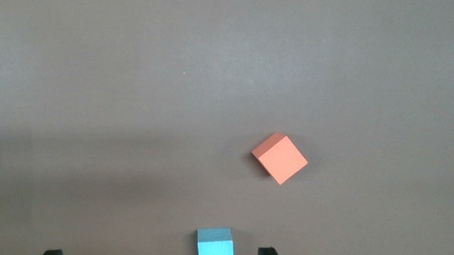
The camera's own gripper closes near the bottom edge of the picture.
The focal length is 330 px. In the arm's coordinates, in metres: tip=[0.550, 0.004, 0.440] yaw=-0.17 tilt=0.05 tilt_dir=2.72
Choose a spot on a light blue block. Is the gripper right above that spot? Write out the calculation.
Light blue block: at (216, 246)
Going straight down, the gripper lands at: (187, 140)
Offset right in the image ≈ 0.050 m
Offset up in the image ≈ -0.179 m
Image right, in the arm's axes = (cos(yaw), sin(yaw)) = (cos(-0.17), sin(-0.17)) = (0.986, -0.169)
Image up, in the arm's axes = (-sin(yaw), cos(yaw)) = (0.169, 0.986)
Move = offset right × image right + offset up × image up = 0.050 × (0.986, -0.169) + (-0.179) × (0.169, 0.986) = (0.019, -0.185) m
New position = tip + move = (0.550, 0.004) + (0.019, -0.185) = (0.569, -0.181) m
Length of the move = √(0.019² + (-0.185)²) = 0.186 m
Lined up (within 0.02 m)? 0.186 ≥ 0.02, so no
